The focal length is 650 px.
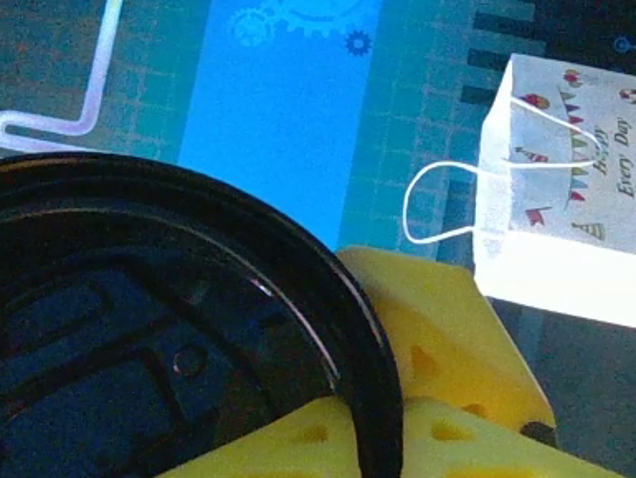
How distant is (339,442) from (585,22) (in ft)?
2.443

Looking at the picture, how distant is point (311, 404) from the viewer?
0.091m

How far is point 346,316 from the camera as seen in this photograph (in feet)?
0.282

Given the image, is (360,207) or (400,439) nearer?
(400,439)

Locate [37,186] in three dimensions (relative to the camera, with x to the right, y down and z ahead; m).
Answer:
(-0.037, -0.007, 0.088)

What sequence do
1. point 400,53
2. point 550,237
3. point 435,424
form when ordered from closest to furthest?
point 435,424 → point 550,237 → point 400,53

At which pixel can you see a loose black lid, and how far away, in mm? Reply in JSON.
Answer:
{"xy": [58, 369], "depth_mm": 104}

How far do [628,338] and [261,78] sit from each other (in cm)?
50.0

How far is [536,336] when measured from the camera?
70.1cm

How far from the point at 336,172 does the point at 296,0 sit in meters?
0.202

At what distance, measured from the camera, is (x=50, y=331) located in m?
0.103

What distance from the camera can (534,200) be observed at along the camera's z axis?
502 millimetres

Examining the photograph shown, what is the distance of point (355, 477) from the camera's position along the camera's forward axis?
71mm

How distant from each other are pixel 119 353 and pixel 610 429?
71.3 cm

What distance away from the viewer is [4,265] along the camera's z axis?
9.6cm

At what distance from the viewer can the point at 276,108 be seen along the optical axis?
28.54 inches

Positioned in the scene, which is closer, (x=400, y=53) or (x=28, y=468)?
(x=28, y=468)

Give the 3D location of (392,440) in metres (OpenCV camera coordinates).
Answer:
(0.009, 0.025, 0.083)
